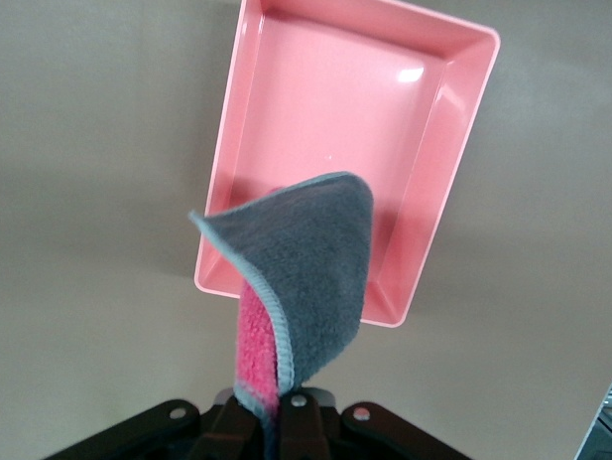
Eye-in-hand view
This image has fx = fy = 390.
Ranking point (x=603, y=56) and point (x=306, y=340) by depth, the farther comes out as point (x=603, y=56).
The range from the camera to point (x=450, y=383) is 0.578 m.
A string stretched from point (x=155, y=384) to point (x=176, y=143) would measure 0.350 m.
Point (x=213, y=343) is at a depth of 0.543 m.
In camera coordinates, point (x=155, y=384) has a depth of 0.559 m.
